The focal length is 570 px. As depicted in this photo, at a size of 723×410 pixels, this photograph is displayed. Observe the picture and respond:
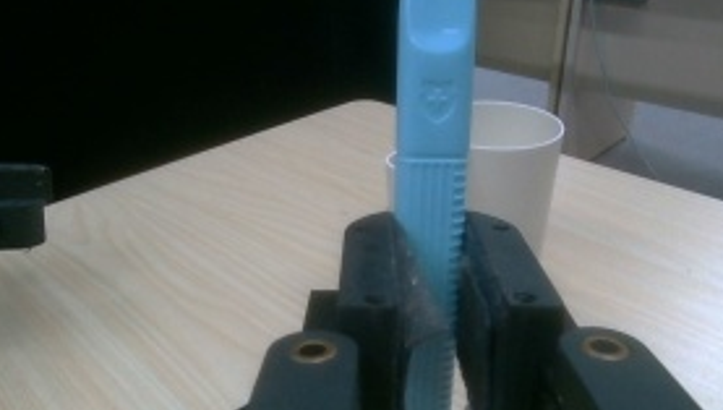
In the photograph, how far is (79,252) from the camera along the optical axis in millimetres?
393

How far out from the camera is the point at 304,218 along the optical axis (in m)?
0.42

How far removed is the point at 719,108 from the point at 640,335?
4.541 feet

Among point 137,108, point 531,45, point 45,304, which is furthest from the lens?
point 531,45

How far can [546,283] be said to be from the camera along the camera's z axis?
0.08m

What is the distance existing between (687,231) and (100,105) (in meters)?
0.82

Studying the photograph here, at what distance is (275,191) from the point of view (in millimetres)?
462

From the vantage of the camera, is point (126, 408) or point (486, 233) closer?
point (486, 233)

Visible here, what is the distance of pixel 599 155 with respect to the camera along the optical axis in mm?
1759

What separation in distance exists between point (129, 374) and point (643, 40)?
1.55 metres

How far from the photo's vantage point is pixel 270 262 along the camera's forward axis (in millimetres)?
375

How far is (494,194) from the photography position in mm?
296

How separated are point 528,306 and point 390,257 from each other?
21 mm

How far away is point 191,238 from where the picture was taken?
404 mm

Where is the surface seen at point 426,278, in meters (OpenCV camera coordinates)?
(0.010, 0.011, 0.087)

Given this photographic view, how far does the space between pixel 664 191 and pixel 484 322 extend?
429mm

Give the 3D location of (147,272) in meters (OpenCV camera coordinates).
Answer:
(-0.138, 0.044, 0.369)

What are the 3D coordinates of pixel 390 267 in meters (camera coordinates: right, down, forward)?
(0.004, 0.009, 0.080)

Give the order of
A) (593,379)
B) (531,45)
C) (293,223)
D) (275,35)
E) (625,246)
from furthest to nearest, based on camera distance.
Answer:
(531,45)
(275,35)
(293,223)
(625,246)
(593,379)

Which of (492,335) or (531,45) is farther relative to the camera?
(531,45)

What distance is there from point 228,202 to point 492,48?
1524mm

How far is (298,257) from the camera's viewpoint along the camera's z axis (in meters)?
0.38

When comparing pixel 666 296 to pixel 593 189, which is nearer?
pixel 666 296
